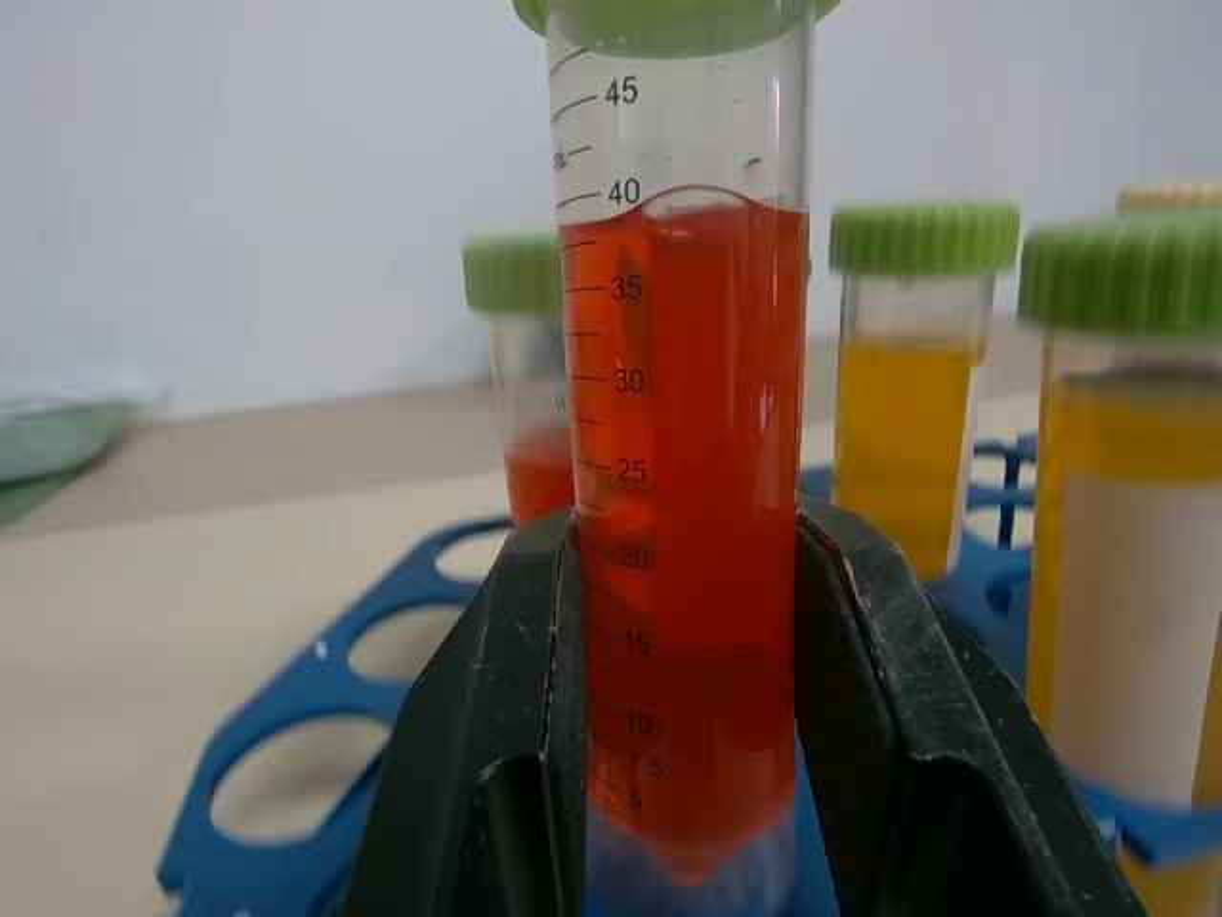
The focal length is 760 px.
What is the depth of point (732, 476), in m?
0.074
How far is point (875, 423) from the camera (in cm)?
15.7
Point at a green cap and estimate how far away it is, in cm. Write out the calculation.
Position in the image: (1131, 276)
Opposite edges: (1120, 218), (1120, 331)
Size in the image = 331 − 218 = 113 px
True size ≈ 1.4 cm
Depth = focal length × true size ÷ size in the image = 760 × 1.4 ÷ 113 = 9.4 cm
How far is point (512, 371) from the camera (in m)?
0.140
